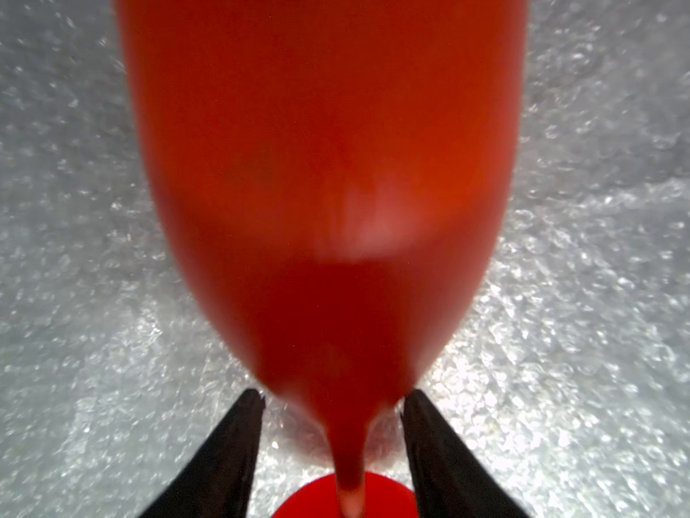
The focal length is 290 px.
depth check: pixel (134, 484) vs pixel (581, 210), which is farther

Pixel (134, 484)

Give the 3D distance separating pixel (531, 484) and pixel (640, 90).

5.9 in

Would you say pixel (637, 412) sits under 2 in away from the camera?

Nope

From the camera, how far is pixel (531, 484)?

5.2 in

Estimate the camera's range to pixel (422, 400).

3.5 in

